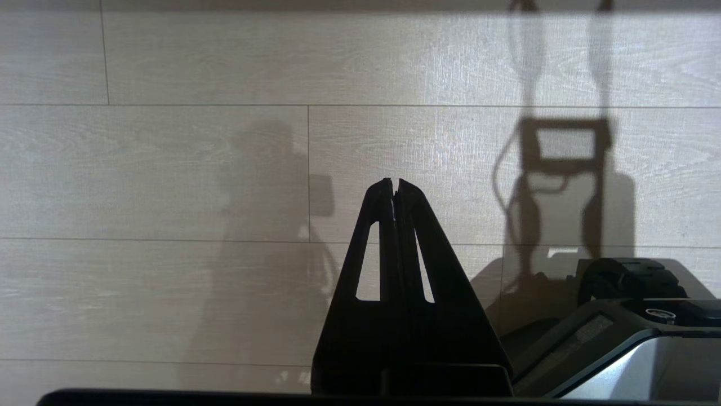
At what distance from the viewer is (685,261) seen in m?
0.531

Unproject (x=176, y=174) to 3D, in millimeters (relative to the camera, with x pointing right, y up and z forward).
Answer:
(-273, 45, 533)

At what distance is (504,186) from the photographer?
52.3 centimetres

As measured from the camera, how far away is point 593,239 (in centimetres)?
53.1

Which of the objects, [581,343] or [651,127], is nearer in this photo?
[581,343]

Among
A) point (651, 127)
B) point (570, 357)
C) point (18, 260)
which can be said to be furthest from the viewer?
point (18, 260)

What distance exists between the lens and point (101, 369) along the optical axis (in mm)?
581

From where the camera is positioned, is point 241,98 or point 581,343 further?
point 241,98

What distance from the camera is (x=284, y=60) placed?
507 millimetres

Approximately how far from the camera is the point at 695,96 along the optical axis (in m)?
0.498

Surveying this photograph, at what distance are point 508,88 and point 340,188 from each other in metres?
0.271

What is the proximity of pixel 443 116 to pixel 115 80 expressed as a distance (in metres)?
0.468

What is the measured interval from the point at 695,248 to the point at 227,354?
71.7 centimetres

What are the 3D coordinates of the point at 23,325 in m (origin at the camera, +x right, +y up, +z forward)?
(-0.537, -0.190, 0.573)

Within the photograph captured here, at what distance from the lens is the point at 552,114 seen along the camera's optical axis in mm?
507

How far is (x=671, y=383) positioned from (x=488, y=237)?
0.267 meters

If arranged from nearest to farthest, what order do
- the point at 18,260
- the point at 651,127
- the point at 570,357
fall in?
the point at 570,357 → the point at 651,127 → the point at 18,260

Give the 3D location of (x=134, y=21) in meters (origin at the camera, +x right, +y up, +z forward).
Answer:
(-0.318, 0.256, 0.505)

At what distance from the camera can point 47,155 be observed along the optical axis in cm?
53.5

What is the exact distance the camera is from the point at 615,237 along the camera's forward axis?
1.738ft

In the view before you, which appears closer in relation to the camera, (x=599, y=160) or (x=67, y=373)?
(x=599, y=160)

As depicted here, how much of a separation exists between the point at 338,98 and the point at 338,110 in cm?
1.5

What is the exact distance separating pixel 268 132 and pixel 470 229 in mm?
322
